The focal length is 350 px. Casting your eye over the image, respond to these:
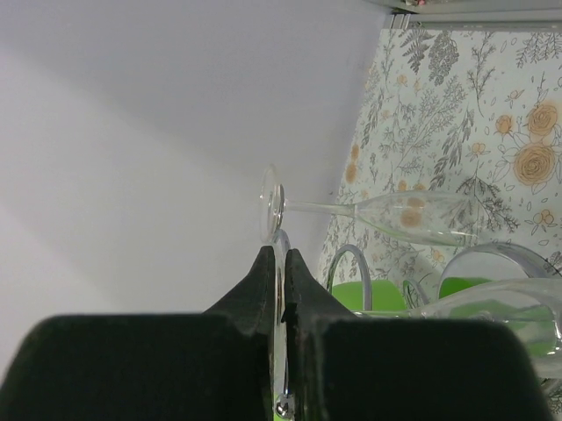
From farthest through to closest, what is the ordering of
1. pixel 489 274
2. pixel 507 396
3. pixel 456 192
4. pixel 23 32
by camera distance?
pixel 23 32 > pixel 456 192 > pixel 489 274 > pixel 507 396

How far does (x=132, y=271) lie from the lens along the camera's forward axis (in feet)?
2.298

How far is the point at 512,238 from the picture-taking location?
33.8 cm

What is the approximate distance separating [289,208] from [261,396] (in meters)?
0.624

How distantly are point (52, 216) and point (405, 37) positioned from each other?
2.171ft

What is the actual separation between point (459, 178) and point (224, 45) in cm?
40.9

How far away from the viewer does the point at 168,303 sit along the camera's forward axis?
0.761 metres

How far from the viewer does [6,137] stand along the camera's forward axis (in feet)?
1.742

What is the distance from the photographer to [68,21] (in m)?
0.486

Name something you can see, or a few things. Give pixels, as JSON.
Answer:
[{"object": "clear wine glass", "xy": [500, 303]}]

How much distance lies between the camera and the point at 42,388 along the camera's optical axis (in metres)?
0.030

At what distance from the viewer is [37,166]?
56.2cm

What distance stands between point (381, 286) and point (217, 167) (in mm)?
388

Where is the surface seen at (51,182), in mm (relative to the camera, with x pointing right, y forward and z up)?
(-396, 579, 54)

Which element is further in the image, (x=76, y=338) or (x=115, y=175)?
(x=115, y=175)

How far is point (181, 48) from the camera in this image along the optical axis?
21.18 inches

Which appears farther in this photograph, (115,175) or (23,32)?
(115,175)

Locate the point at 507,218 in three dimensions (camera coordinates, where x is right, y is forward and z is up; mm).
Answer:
(226, 344, -4)
